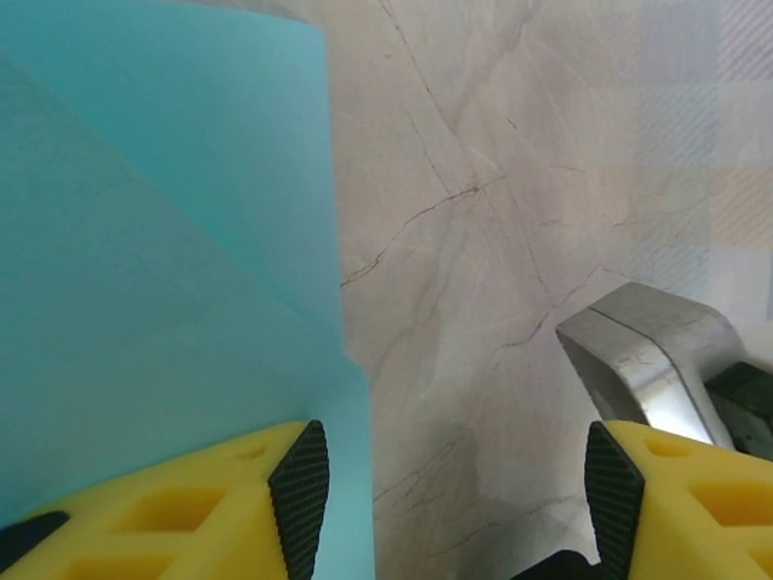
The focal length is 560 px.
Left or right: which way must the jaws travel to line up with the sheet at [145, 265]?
left
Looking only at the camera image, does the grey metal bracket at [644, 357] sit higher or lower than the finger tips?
higher
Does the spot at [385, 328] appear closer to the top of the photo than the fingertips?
yes
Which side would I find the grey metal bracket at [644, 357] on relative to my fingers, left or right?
right
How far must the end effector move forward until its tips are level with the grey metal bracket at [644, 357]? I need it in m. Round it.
0.01
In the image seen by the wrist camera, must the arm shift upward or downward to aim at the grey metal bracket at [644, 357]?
up
